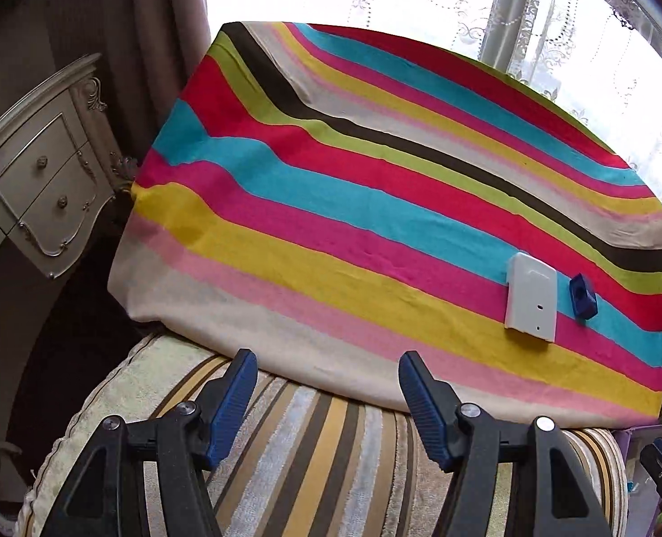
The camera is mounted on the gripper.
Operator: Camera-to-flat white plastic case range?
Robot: 20.4 centimeters from the camera.
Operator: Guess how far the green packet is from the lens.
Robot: This image doesn't seem to have a green packet in it.
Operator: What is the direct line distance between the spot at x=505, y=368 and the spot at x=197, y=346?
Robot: Somewhere around 24.2 centimeters.
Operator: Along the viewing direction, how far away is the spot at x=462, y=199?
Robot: Roughly 30.2 centimeters from the viewpoint.
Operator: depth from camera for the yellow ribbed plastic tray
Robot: I can't find the yellow ribbed plastic tray in this picture.
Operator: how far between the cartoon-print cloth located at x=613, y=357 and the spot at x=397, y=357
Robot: I don't see the cartoon-print cloth anywhere in the frame.
